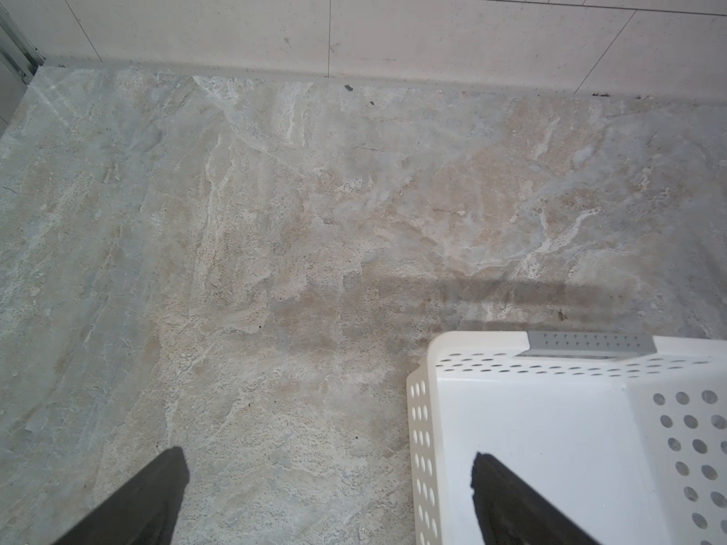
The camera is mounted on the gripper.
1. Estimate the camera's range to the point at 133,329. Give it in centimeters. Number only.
24.0
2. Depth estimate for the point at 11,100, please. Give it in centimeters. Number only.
34.3
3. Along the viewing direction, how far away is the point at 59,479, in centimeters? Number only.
19.6
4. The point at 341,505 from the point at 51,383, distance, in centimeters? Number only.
24.6
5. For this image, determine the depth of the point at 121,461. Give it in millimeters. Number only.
205
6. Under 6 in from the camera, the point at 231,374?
no
